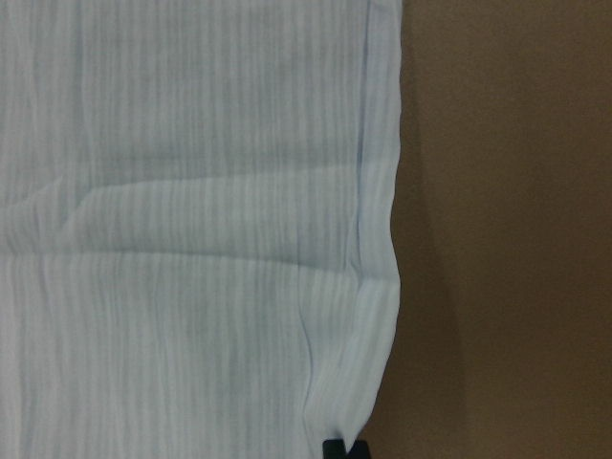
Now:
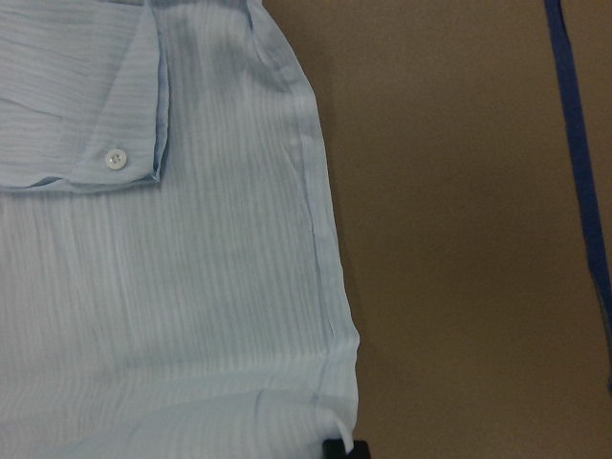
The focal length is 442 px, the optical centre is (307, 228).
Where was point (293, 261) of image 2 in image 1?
[339, 35]
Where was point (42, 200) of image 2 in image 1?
out of view
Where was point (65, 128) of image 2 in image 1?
out of view
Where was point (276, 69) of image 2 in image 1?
out of view
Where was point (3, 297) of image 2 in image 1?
out of view
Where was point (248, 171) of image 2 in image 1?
out of view
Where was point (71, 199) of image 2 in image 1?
out of view
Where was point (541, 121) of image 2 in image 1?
out of view
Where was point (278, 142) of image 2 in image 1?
out of view
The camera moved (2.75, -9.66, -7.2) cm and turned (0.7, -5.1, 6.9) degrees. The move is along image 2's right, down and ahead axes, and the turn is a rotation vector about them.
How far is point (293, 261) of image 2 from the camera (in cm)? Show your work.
In image 1: (339, 35)
Lens distortion: small
With the camera's turn undone = (339, 35) rotated by (-0.7, 5.1, -6.9) degrees = (355, 35)
Parallax in y = 35 − 261 = -226 px
Pixels from centre = 35 − 228 = -193 px
Depth = (focal length × move down − pixels from centre × move ahead) / parallax = (442 × (-9.66) − (-193) × (-7.2)) / (-226) = (-4269.72 − 1389.6) / (-226) = -5659.32 / (-226) = 25.0 cm
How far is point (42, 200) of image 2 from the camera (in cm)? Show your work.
In image 1: out of view, so can't triangulate
Estimated depth ≈ 26.5 cm
